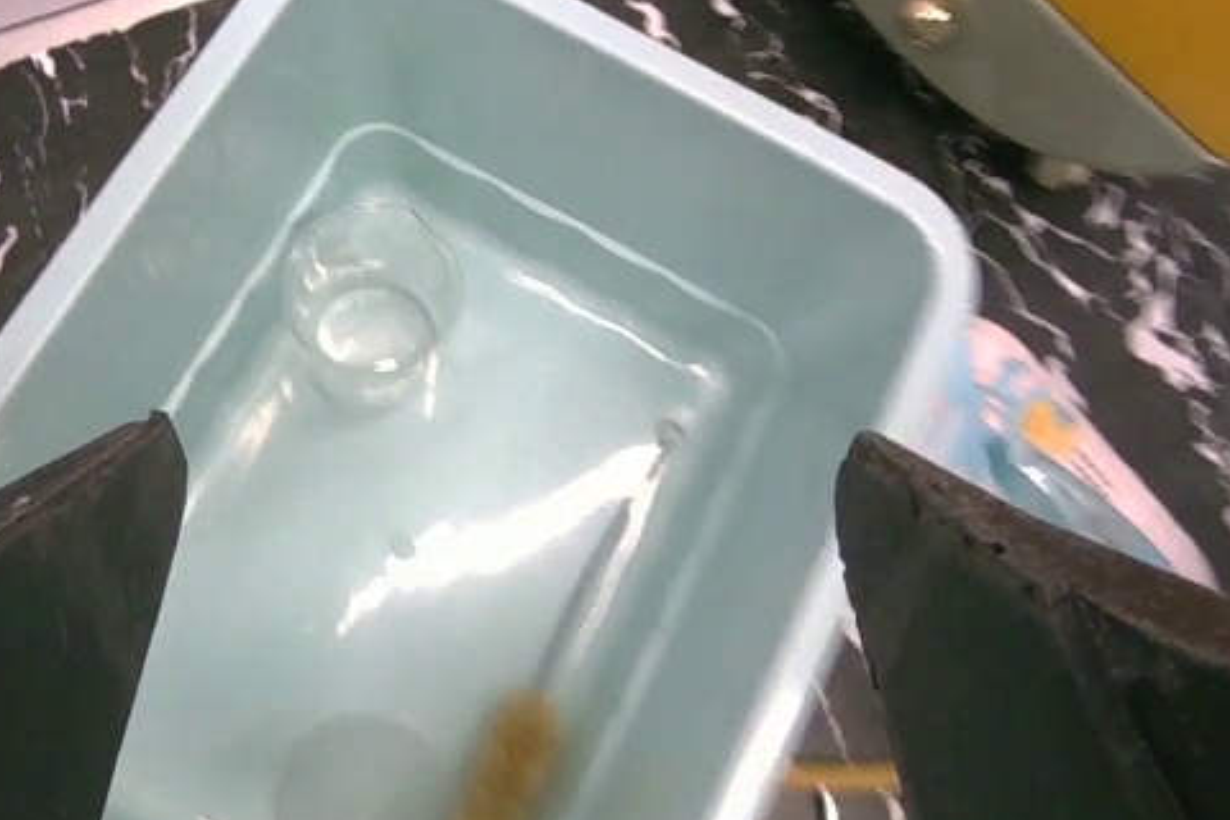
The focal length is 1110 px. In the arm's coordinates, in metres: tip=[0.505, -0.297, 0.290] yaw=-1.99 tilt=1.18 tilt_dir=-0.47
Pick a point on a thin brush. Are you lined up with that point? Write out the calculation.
Thin brush: pixel (518, 754)
Where the gripper would land if it went straight down: (417, 577)
Offset right in the image ~ 0.036 m
Offset up in the image ~ -0.059 m
Image right, in the arm's axes = (cos(yaw), sin(yaw)) = (cos(-1.99), sin(-1.99)) = (-0.407, -0.913)
Image up, in the arm's axes = (-sin(yaw), cos(yaw)) = (0.913, -0.407)
Move = offset right * image right + offset up * image up = 0.036 * (-0.407, -0.913) + (-0.059) * (0.913, -0.407) = (-0.069, -0.009) m
New position = tip + move = (0.505, -0.297) + (-0.069, -0.009) = (0.436, -0.306) m
Length of the move = sqrt((-0.069)**2 + (-0.009)**2) = 0.070 m
Lined up (within 0.02 m)? 0.070 >= 0.02, so no
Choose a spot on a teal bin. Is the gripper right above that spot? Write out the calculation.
Teal bin: pixel (541, 524)
Where the gripper would land if it went straight down: (417, 577)
Offset right in the image ~ 0.045 m
Offset up in the image ~ 0.019 m
Image right, in the arm's axes = (cos(yaw), sin(yaw)) = (cos(-1.99), sin(-1.99)) = (-0.407, -0.913)
Image up, in the arm's axes = (-sin(yaw), cos(yaw)) = (0.913, -0.407)
Move = offset right * image right + offset up * image up = 0.045 * (-0.407, -0.913) + 0.019 * (0.913, -0.407) = (-0.001, -0.049) m
New position = tip + move = (0.505, -0.297) + (-0.001, -0.049) = (0.504, -0.346) m
Length of the move = sqrt((-0.001)**2 + (-0.049)**2) = 0.049 m
Lined up (within 0.02 m)? 0.049 >= 0.02, so no
